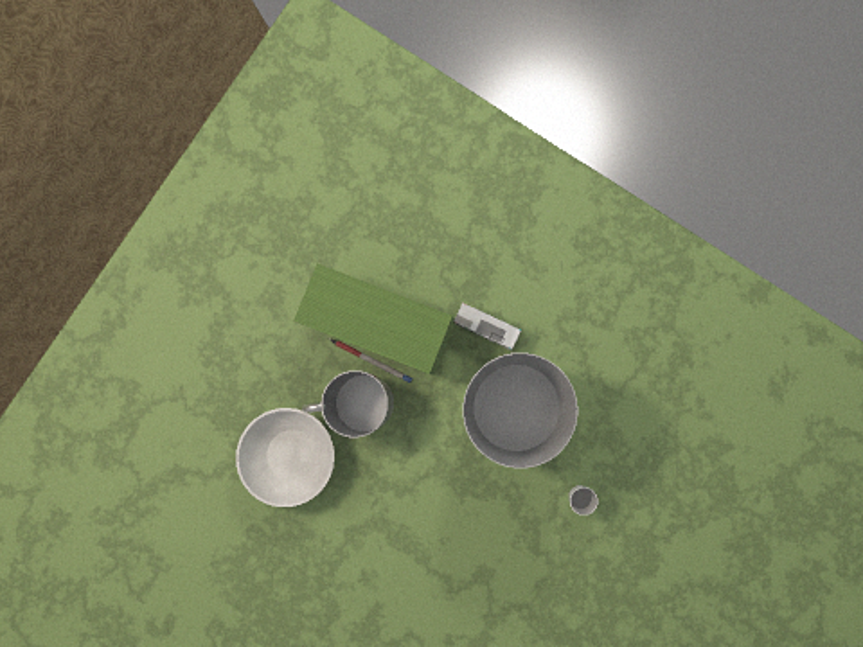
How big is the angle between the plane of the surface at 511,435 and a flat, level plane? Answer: 0°.
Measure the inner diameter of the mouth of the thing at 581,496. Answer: 0.031 metres.
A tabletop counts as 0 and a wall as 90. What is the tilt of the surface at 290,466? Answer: 0°.
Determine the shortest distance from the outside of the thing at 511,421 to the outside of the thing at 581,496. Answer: 0.061 metres.
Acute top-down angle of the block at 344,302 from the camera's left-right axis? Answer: 22°.
